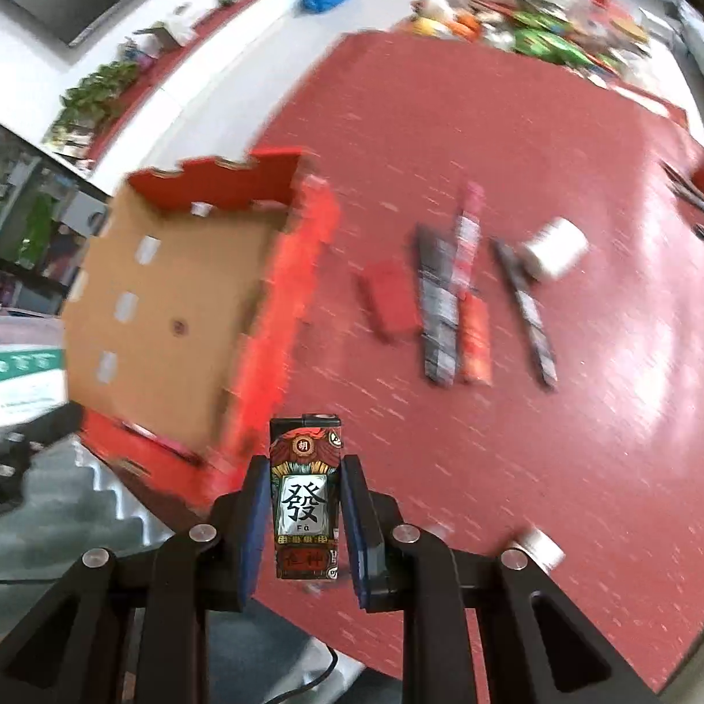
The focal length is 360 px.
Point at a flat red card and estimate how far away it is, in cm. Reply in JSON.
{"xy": [389, 302], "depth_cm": 28.5}
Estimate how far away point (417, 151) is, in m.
0.305
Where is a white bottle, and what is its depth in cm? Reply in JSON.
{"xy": [556, 248], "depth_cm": 22.0}
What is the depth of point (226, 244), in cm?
35.8
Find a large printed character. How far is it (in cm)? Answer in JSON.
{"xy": [306, 499], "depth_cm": 11.1}
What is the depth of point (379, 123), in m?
0.328
